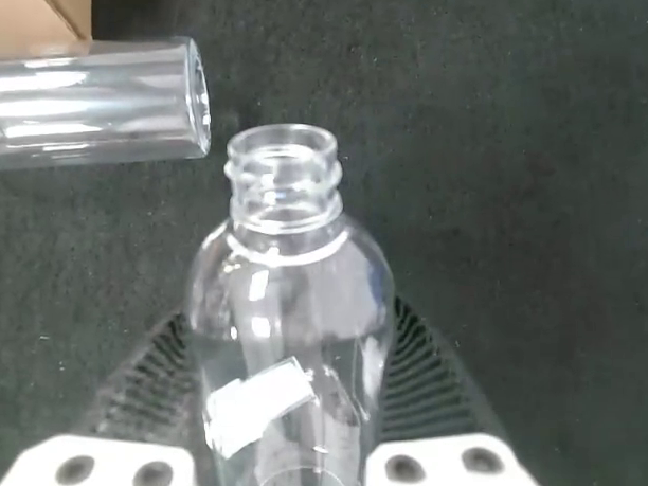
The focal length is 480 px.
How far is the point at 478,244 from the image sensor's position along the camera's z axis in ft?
0.659

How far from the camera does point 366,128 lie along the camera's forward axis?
0.198 m

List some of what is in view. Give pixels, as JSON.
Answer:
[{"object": "clear uncapped bottle", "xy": [289, 285]}]

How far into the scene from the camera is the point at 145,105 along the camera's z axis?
0.150 metres

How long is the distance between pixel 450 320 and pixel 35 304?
0.162 metres

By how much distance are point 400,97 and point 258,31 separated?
6.4 cm

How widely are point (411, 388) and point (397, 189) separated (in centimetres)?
11.3

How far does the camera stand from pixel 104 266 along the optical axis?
18.5 cm

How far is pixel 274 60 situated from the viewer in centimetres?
19.6

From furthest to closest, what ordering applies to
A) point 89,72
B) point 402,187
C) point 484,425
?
1. point 402,187
2. point 89,72
3. point 484,425

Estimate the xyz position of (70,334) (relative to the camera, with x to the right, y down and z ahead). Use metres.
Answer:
(-0.097, 0.035, 0.183)

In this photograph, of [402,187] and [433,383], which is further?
[402,187]

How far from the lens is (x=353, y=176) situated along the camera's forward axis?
0.197m

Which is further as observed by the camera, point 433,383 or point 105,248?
point 105,248

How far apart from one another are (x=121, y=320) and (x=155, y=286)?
18 millimetres

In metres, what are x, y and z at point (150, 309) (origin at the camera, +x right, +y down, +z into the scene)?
(-0.067, 0.026, 0.186)

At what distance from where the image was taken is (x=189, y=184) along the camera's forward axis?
19.0cm

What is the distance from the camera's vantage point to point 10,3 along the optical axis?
0.501 ft
